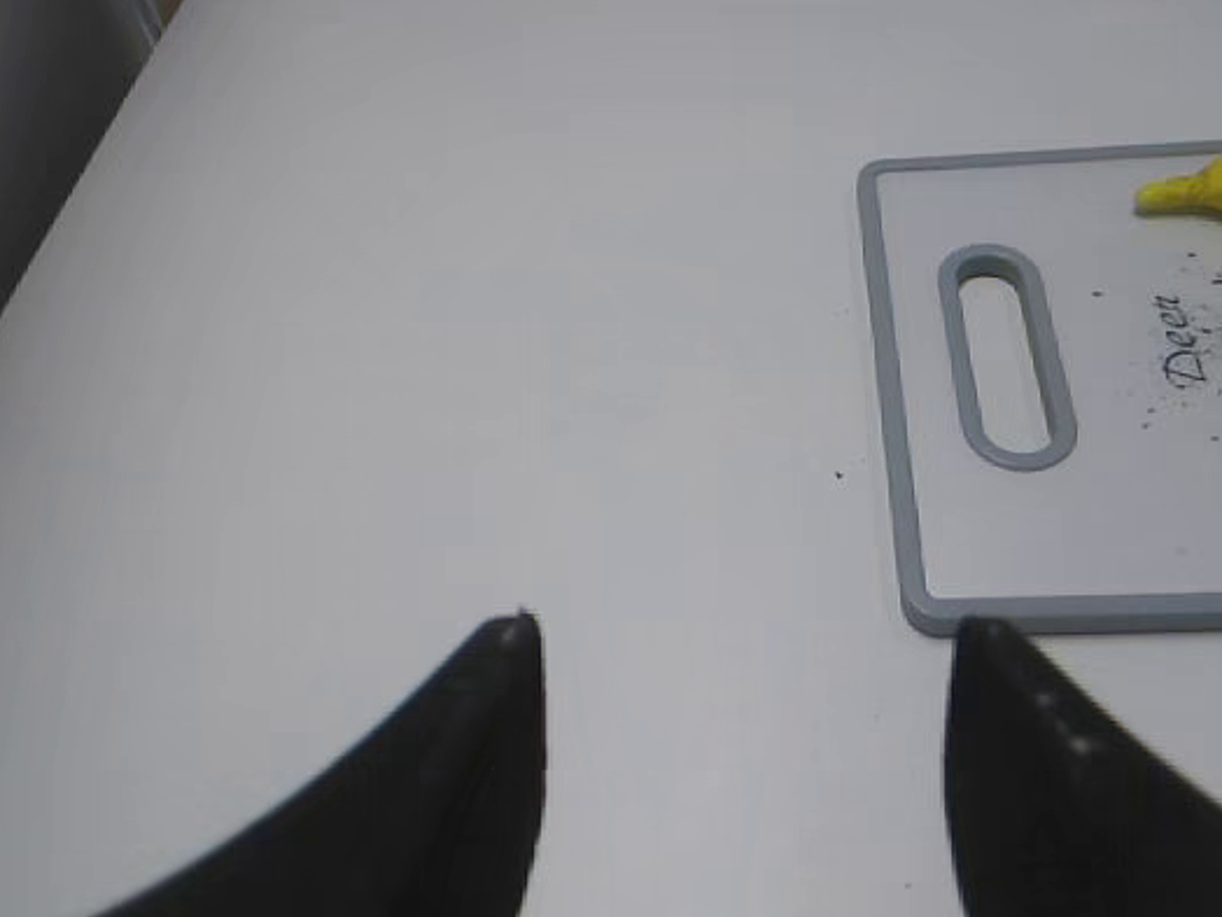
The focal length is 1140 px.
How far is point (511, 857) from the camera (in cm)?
10.6
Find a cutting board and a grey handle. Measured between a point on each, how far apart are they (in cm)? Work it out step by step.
Cutting board: pixel (1125, 400), depth ≈ 42.0 cm
Grey handle: pixel (985, 260), depth ≈ 47.0 cm
Gap across the image ≈ 7.0 cm
Depth gap = 47.0 - 42.0 = 5.0 cm
Total distance = √(gap across the image² + depth gap²) = √(7.0² + 5.0²) = 8.6 cm
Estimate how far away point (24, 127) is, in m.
0.576
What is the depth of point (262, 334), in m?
0.477
